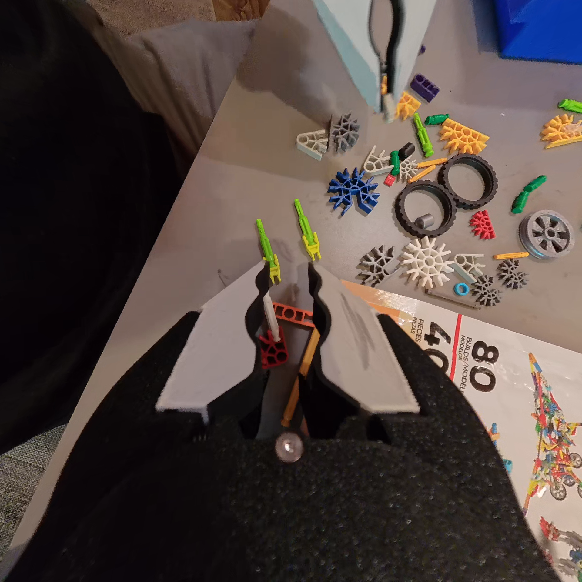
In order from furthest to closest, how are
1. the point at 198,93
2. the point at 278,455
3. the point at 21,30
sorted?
the point at 198,93
the point at 21,30
the point at 278,455

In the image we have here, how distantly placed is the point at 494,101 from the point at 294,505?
1.025 feet

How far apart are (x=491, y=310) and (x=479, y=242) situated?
5.2 cm

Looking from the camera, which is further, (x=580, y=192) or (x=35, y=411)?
(x=580, y=192)

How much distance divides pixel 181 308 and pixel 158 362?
0.314ft

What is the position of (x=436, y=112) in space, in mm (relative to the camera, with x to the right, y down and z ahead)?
(120, -148, 203)

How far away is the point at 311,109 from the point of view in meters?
0.195

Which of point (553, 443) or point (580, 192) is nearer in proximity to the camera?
point (553, 443)

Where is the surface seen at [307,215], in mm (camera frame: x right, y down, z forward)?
(12, -56, 181)

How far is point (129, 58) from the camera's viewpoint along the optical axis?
10.99 inches

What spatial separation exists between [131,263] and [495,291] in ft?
0.865

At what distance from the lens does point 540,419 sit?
162 mm

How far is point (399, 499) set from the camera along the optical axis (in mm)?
44

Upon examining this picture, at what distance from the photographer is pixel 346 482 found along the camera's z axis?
46 mm

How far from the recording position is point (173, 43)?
11.44 inches

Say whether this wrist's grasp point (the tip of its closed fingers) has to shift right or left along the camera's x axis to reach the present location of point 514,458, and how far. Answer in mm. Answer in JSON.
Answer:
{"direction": "right", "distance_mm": 143}

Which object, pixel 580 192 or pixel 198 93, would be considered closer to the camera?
pixel 580 192

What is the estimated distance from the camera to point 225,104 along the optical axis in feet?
0.623

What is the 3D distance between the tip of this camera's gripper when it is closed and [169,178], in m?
0.148

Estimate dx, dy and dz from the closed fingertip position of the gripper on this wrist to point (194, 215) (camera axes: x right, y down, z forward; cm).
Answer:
(-7.0, -3.9, 2.2)

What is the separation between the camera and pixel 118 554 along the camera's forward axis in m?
0.038

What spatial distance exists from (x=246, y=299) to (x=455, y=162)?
202 millimetres

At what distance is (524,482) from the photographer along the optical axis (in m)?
0.155

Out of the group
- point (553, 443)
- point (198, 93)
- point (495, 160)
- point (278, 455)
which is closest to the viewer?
point (278, 455)

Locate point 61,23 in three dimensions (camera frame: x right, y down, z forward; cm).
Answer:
(-14.7, -17.1, 15.7)

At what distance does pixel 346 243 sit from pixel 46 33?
0.222m

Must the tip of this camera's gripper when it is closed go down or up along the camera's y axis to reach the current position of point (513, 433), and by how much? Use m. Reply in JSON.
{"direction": "down", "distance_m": 0.107}
